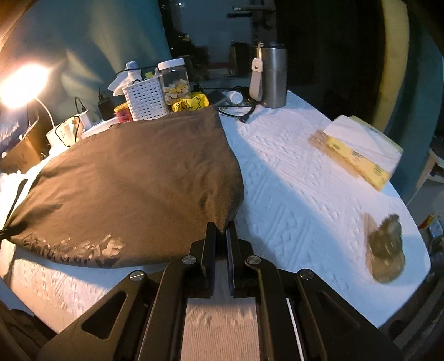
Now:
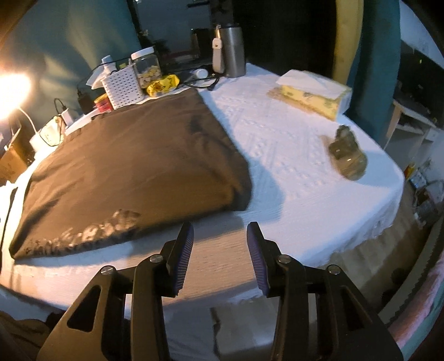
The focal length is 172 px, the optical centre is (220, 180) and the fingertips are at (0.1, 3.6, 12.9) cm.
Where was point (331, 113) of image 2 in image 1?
[379, 182]
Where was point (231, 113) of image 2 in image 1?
[264, 164]
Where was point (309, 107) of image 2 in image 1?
[355, 168]
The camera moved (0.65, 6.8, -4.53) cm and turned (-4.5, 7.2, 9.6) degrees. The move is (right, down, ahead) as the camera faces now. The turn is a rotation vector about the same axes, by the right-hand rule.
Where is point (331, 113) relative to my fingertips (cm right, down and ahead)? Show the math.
Same point in image 1: (379, 182)
Lens distortion: too large to triangulate
Estimated depth ≈ 23.0 cm
Right of the camera ≈ 19.0 cm
Down from the camera ≈ -11.4 cm
Offset = (right, down, depth) - fingertips = (19.0, -11.4, 23.0) - (0.1, 3.6, 12.9) = (18.9, -15.0, 10.1) cm
Would closing now pinch that exact spot? no
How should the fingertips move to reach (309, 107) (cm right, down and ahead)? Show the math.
Same point in image 1: (355, 168)
Lens distortion: too large to triangulate
Estimated depth ≈ 26.3 cm
Right of the camera ≈ 16.3 cm
Down from the camera ≈ -13.3 cm
Offset = (right, down, depth) - fingertips = (16.3, -13.3, 26.3) - (0.1, 3.6, 12.9) = (16.2, -16.9, 13.4) cm
Would closing now pinch that exact spot? no
